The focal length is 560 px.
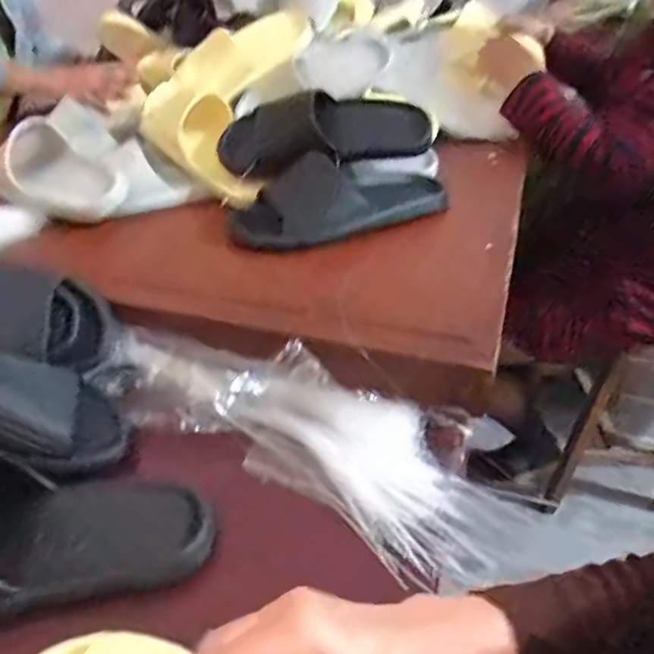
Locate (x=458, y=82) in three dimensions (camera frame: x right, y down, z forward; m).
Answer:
(0.267, -0.497, 1.147)

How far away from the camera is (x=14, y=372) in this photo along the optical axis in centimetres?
47.4

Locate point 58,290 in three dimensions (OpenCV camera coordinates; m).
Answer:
(-0.267, -0.036, 0.561)

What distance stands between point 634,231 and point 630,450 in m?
0.593

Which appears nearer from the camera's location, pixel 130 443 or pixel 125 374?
pixel 130 443

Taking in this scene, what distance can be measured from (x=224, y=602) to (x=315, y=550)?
0.270 feet

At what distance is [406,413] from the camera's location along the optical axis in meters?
0.526

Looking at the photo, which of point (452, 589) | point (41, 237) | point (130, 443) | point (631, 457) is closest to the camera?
point (452, 589)

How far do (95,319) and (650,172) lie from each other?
937 mm

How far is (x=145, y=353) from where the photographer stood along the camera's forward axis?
1.930ft

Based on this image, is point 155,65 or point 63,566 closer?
point 63,566

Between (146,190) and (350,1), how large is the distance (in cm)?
73.1

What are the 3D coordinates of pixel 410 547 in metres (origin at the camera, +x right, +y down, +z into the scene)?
(0.065, 0.171, 0.437)

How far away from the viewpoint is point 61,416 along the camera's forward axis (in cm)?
47.4

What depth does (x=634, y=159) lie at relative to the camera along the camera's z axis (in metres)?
0.980

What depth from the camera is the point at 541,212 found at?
1161 millimetres

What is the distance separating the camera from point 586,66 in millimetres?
1291

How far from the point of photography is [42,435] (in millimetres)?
461

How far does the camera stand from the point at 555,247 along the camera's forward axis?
1.208 m

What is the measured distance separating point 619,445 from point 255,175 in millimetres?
1158

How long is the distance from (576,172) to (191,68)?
2.363ft

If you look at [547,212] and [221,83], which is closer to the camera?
[221,83]

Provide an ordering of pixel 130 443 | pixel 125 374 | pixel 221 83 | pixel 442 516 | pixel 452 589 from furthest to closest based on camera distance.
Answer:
1. pixel 221 83
2. pixel 125 374
3. pixel 130 443
4. pixel 442 516
5. pixel 452 589
